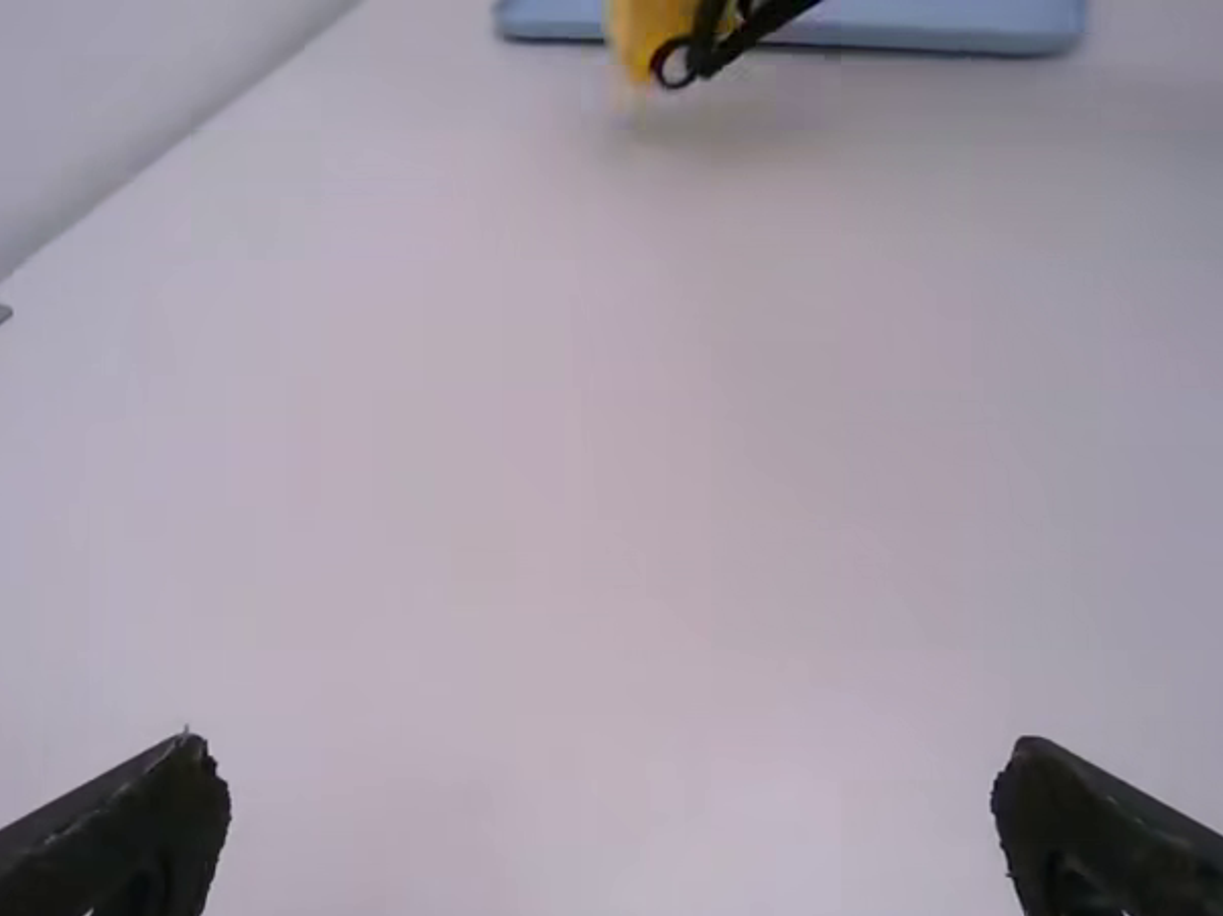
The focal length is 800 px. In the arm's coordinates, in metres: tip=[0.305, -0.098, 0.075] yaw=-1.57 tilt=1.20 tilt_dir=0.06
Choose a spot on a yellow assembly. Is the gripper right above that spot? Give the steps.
Yellow assembly: at (642, 31)
Spot straight below the gripper: below the picture
Gap right in the picture ≈ 0.015 m
Gap up in the picture ≈ 0.393 m
Picture right, in the arm's axes = (cos(yaw), sin(yaw)) = (cos(-1.57), sin(-1.57)) = (0.001, -1.000)
Picture up, in the arm's axes = (-sin(yaw), cos(yaw)) = (1.000, 0.001)
Move = gap right · picture right + gap up · picture up = 0.015 · (0.001, -1.000) + 0.393 · (1.000, 0.001) = (0.393, -0.015) m
New position = tip + move = (0.305, -0.098) + (0.393, -0.015) = (0.698, -0.113) m
Distance to move = √(0.393² + (-0.015)²) = 0.393 m
Lined up (within 0.02 m)? 0.393 ≥ 0.02, so no
